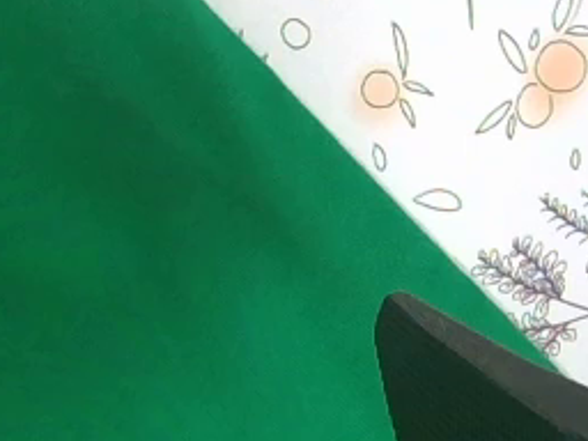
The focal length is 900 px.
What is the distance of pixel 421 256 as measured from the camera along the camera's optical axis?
205 mm

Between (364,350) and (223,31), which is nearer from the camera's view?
(223,31)

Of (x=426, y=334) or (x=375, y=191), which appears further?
(x=375, y=191)

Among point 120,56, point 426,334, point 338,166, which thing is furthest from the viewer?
point 338,166

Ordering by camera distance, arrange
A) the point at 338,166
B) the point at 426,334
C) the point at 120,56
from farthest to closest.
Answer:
the point at 338,166, the point at 120,56, the point at 426,334

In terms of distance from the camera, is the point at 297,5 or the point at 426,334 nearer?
the point at 426,334

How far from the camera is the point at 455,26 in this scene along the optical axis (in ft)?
0.640

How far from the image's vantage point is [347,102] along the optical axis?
19.1 cm

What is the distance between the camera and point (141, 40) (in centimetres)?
16.9

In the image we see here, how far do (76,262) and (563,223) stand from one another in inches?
4.41

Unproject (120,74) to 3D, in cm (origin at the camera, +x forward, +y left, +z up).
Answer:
(16.9, 3.3, 2.8)

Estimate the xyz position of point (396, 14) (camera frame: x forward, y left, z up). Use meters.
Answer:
(0.190, -0.020, 0.042)

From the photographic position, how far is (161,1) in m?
0.168

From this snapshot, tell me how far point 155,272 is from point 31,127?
1.56 inches

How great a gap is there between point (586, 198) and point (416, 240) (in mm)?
43

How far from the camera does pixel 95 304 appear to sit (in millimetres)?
181

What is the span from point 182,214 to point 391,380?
0.191 ft

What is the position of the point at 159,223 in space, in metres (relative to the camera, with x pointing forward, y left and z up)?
(0.181, 0.027, -0.001)

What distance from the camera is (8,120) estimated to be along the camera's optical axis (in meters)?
0.164

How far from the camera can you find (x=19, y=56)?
161mm

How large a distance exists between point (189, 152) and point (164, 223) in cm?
1.5

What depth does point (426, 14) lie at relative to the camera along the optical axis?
192 millimetres

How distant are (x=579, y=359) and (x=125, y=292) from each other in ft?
0.375
